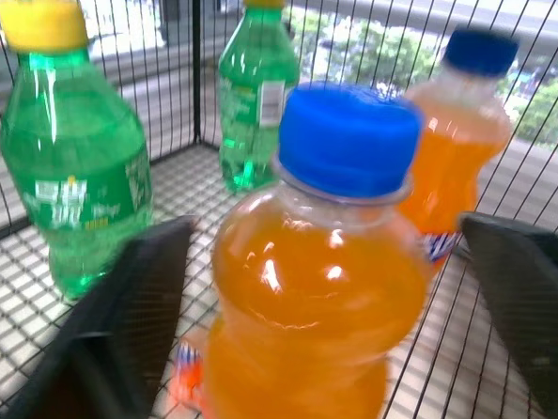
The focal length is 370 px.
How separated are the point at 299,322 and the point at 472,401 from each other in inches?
7.66

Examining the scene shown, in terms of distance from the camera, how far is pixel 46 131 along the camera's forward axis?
0.512ft

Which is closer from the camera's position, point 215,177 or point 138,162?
point 138,162

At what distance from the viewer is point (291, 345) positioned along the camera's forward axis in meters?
0.09

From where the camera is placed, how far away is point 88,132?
16.4 cm

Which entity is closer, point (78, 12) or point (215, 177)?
point (78, 12)

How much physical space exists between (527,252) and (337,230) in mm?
38

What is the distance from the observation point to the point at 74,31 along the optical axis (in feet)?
0.49

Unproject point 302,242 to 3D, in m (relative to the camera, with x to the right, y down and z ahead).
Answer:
(0.005, 0.007, 0.081)

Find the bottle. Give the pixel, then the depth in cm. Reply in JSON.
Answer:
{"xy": [312, 304], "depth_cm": 8.0}

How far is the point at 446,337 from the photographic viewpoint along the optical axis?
24.8 centimetres

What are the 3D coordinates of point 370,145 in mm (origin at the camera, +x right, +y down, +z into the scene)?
(16, -11, 66)

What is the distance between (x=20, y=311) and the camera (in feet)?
0.73

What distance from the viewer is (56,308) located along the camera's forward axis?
0.23 metres

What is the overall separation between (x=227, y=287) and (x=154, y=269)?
0.02 metres

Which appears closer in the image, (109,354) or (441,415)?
(109,354)

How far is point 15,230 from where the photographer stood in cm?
27.1

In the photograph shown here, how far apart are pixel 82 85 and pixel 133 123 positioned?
1.28 inches
